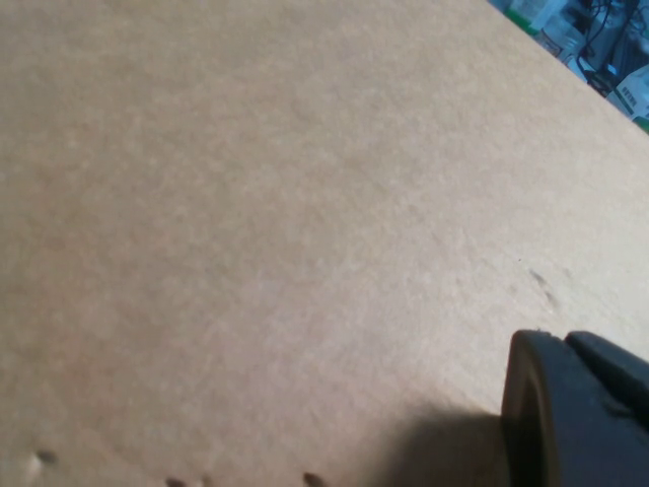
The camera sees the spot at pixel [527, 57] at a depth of 25.1 cm.
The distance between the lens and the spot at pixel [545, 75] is 24.9 cm.
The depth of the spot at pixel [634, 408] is 8.7 cm.
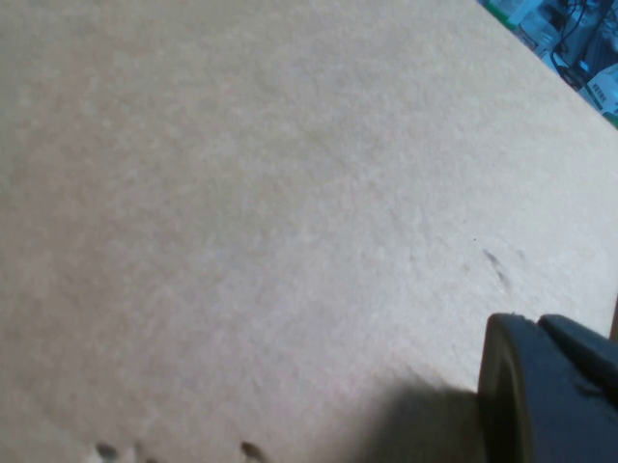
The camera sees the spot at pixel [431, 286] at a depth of 13.6 cm.
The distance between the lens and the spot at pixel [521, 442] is 7.5 cm.
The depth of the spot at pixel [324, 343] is 11.1 cm.
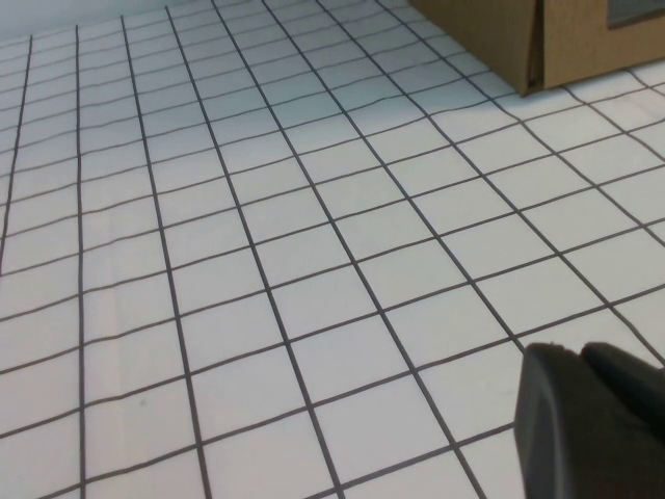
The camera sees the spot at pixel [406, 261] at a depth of 33.5 cm.
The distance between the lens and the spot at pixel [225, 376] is 29.1 cm.
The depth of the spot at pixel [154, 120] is 48.9 cm.
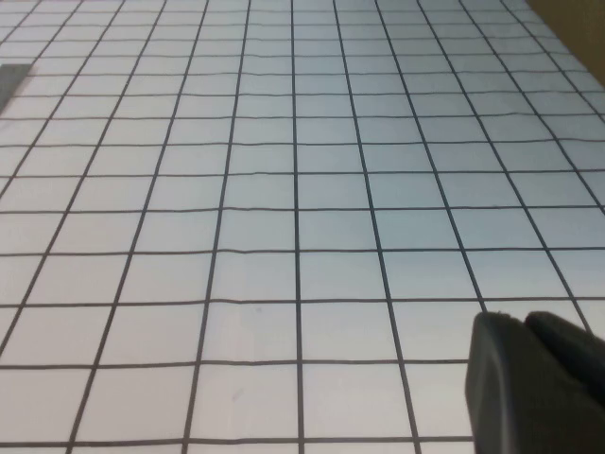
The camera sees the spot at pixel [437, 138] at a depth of 43.0 cm.
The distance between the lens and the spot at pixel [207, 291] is 30.9 cm.
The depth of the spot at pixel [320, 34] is 58.3 cm.
